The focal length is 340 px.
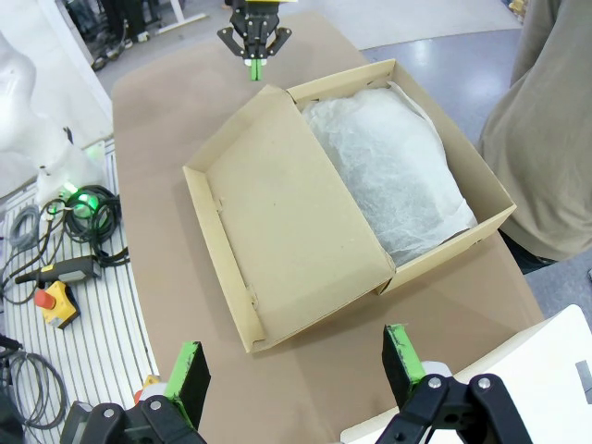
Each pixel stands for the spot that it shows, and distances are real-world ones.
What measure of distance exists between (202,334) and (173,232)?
18.3 centimetres

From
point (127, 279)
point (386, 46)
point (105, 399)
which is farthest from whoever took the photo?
point (386, 46)

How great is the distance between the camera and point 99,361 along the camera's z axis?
22.97 inches

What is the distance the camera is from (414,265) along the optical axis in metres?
0.380

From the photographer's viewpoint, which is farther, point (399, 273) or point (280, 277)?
point (280, 277)

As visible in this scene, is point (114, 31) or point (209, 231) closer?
point (209, 231)

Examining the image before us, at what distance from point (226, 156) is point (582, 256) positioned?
71.55 inches

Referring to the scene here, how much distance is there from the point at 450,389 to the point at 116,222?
80.1cm

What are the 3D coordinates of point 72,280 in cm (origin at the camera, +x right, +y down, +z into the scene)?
(-50.6, 11.8, 63.3)

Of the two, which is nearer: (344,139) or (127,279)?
(344,139)

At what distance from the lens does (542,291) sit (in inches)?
49.57

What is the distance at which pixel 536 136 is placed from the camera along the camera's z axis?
454mm

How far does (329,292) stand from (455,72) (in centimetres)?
228.6

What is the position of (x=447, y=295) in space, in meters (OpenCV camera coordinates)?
(0.228, 0.101, 0.464)

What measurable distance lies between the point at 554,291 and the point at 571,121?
1.289 metres

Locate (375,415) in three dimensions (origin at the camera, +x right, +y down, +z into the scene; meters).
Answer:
(0.108, 0.257, 0.402)

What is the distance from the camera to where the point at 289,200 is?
18.13 inches

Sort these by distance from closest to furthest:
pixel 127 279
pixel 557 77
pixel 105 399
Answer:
pixel 557 77 < pixel 105 399 < pixel 127 279

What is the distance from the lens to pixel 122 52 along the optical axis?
236.2 centimetres

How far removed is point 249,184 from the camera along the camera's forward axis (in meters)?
0.512

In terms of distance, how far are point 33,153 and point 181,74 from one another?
0.402 metres

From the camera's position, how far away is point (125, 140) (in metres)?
0.652

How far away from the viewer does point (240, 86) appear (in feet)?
2.255
